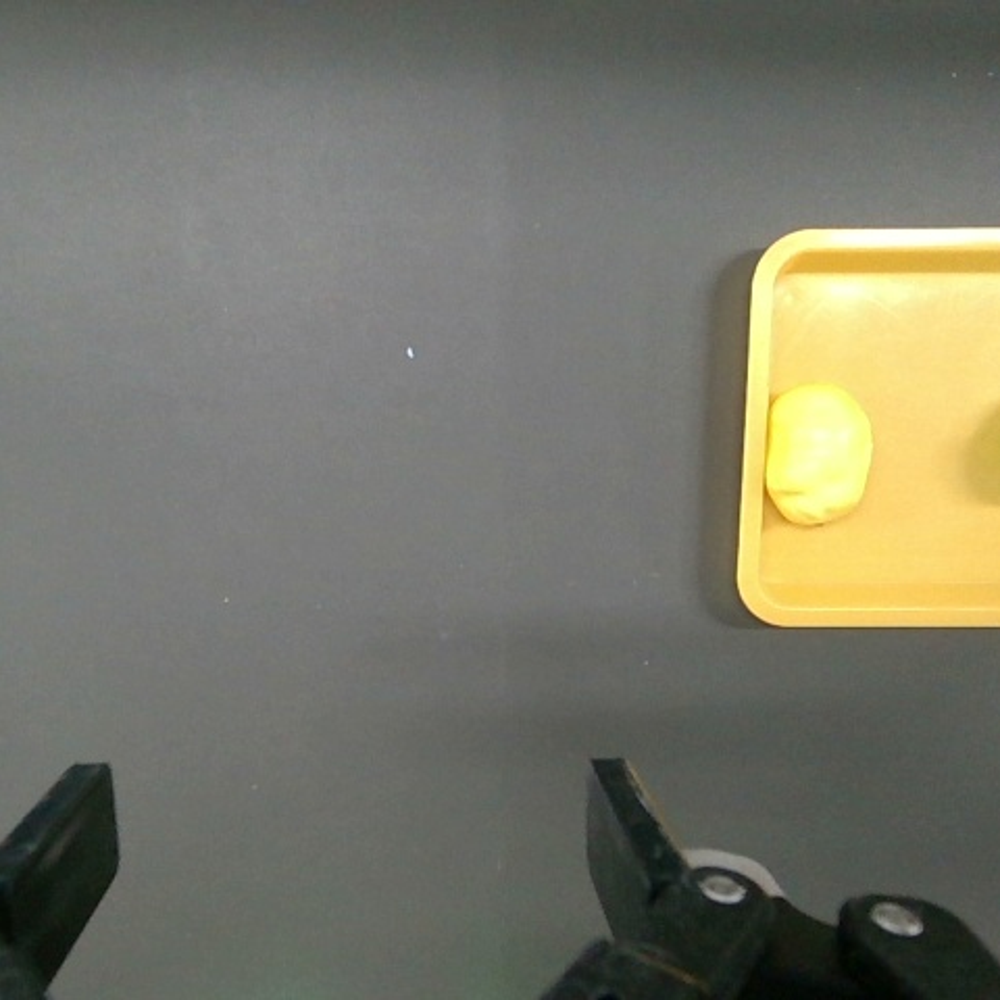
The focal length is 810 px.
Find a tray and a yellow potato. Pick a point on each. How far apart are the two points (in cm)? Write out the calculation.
Tray: at (936, 323), depth ≈ 54.4 cm
Yellow potato: at (817, 467), depth ≈ 52.2 cm
Gap in the image plane ≈ 13.6 cm
Depth gap = 54.4 - 52.2 = 2.2 cm
Straight-line distance = √(gap in the image plane² + depth gap²) = √(13.6² + 2.2²) = 13.8 cm
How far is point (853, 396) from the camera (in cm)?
55.2
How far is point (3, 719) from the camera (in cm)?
60.0
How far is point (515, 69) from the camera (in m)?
0.533
